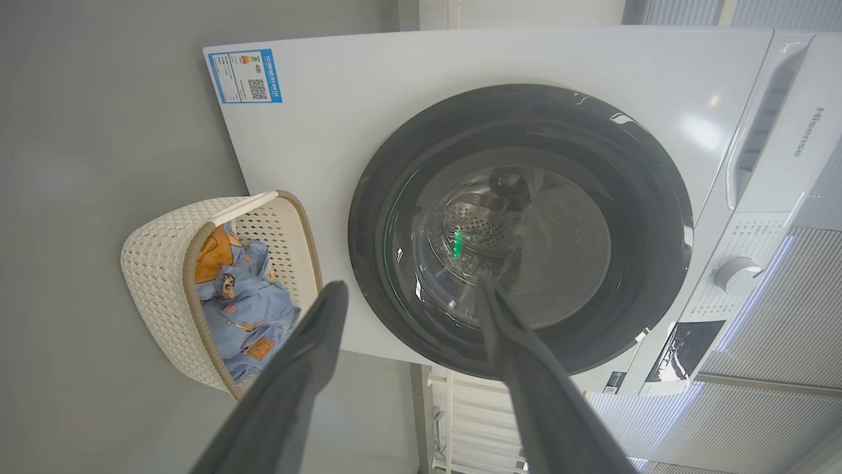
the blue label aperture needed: 6.7cm
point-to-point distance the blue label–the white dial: 69.3cm
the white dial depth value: 40.4cm
